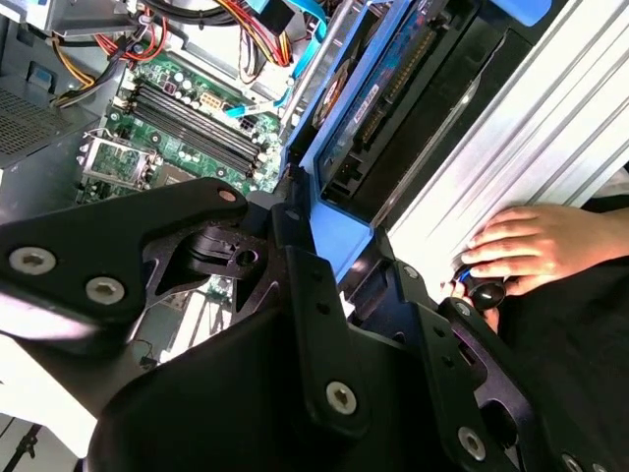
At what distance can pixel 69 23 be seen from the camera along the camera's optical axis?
24.6cm

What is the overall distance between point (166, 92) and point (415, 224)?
1.034 ft

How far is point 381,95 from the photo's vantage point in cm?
13.1

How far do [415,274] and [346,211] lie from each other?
0.116 feet

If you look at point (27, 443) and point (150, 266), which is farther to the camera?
point (27, 443)

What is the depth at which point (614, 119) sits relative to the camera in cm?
41.8

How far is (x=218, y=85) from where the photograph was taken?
384 mm

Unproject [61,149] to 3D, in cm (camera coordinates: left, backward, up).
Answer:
(22.7, -34.8, 7.6)

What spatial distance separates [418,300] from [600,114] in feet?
1.440

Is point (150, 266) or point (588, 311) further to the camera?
point (588, 311)

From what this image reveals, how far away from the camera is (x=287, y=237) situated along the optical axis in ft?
0.339

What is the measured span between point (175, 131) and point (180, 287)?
33.5cm

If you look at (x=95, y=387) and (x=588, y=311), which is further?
(x=588, y=311)

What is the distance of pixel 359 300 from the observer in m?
0.131

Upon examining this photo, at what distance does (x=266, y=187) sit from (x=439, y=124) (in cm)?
31.4

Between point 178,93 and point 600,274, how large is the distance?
68.1cm

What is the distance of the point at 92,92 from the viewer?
0.391 metres

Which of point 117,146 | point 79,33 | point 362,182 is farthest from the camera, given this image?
point 117,146

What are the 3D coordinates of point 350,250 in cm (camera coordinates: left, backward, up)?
(-1.4, -14.5, -0.6)

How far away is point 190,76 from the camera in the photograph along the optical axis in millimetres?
374

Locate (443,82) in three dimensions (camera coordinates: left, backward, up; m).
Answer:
(-0.043, -0.127, 0.050)

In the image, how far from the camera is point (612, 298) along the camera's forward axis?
0.613 metres

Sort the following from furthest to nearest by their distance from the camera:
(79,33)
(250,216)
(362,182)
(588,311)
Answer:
(588,311) → (79,33) → (362,182) → (250,216)
